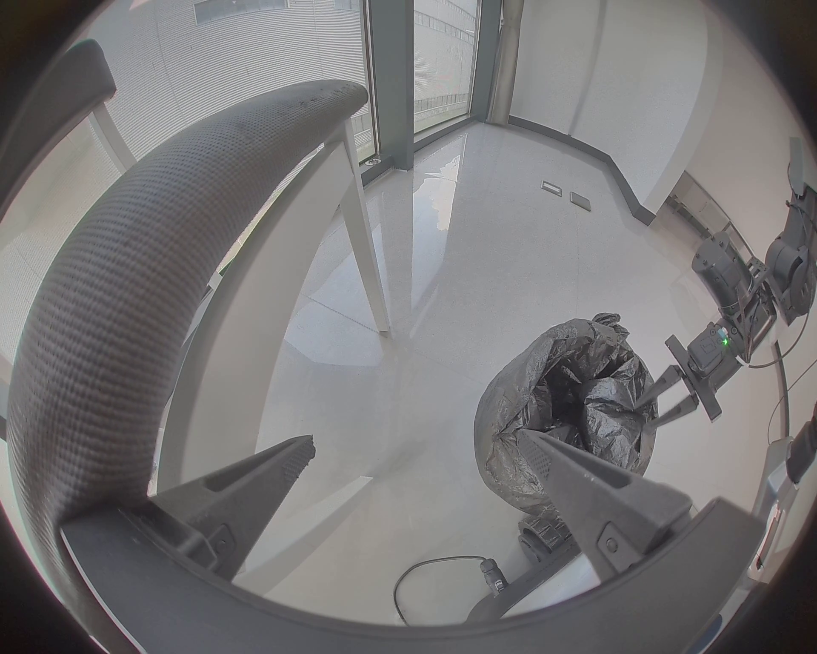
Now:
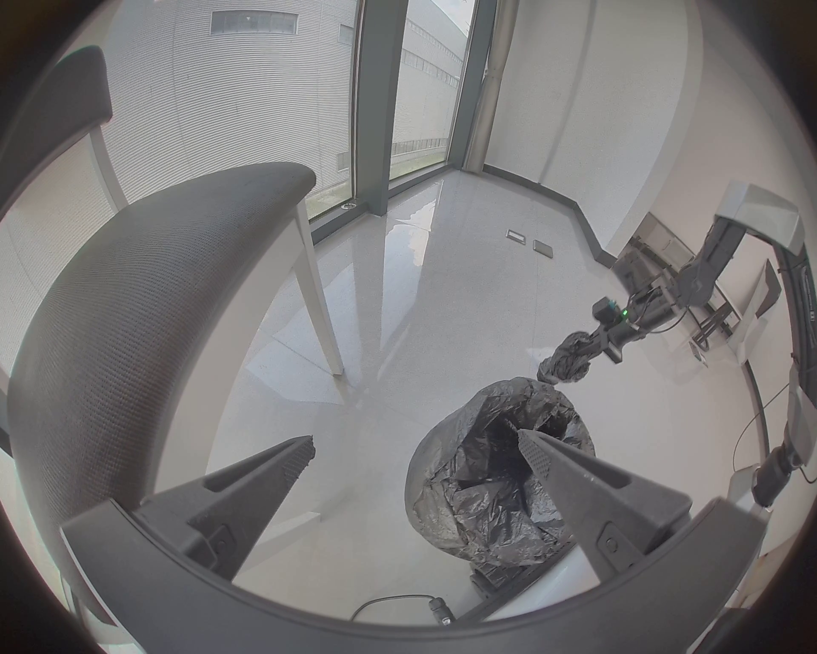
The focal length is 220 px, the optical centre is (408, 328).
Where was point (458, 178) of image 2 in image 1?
[482, 130]
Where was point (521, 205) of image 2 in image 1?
[552, 157]
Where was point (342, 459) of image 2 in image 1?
[389, 418]
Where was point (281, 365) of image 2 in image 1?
[320, 326]
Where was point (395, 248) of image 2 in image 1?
[426, 202]
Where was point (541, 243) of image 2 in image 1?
[577, 195]
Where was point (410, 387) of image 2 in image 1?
[456, 342]
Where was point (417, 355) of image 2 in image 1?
[461, 308]
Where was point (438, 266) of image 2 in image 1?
[473, 219]
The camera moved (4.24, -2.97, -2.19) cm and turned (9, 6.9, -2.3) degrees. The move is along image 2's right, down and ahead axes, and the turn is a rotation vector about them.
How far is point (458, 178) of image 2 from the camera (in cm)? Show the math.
Same point in image 1: (482, 130)
Lens distortion: too large to triangulate
Estimated depth ≈ 167.8 cm
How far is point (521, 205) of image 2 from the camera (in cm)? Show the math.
Same point in image 1: (552, 157)
Lens distortion: too large to triangulate
Estimated depth ≈ 149.1 cm
